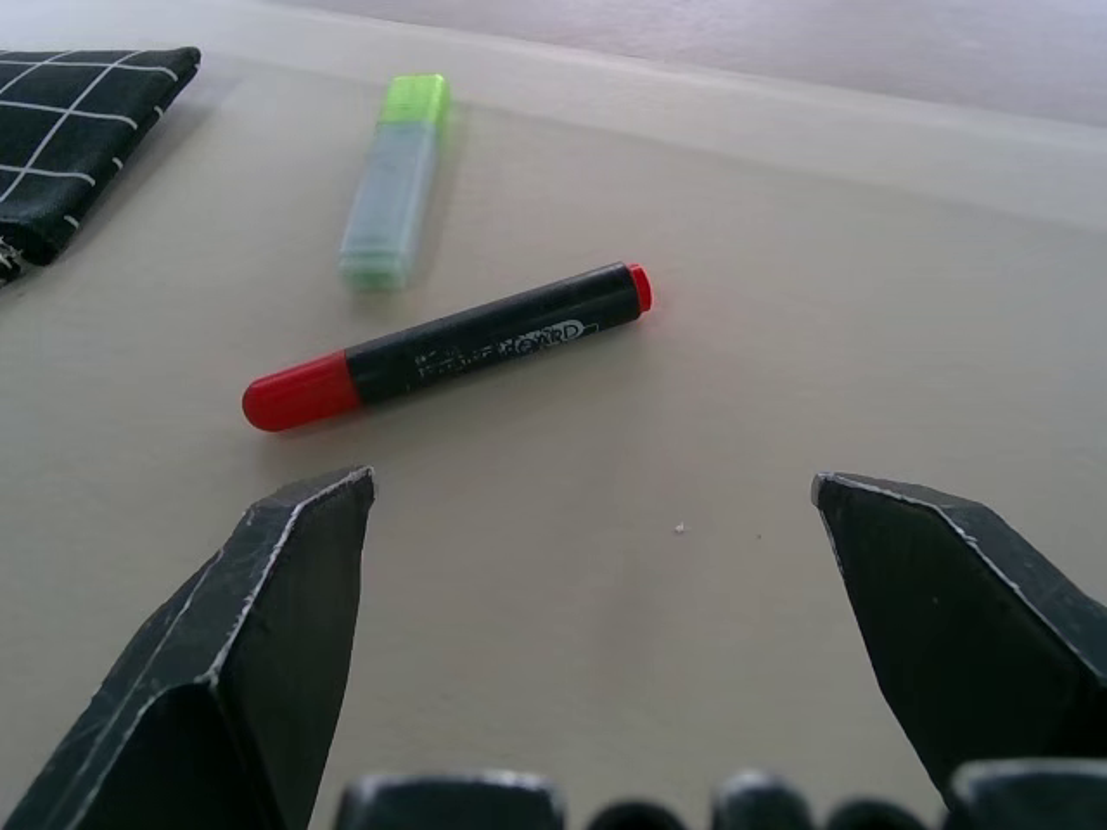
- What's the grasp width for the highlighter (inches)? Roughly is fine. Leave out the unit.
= 1
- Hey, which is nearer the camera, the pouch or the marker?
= marker
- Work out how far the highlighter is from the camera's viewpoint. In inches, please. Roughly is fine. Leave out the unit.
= 9
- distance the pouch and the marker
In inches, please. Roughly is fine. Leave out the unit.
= 7
